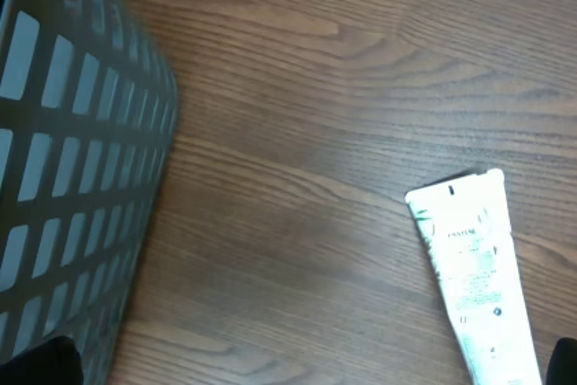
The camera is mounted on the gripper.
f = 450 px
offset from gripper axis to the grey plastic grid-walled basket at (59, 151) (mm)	left: 99; up: 13
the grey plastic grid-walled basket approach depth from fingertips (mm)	100
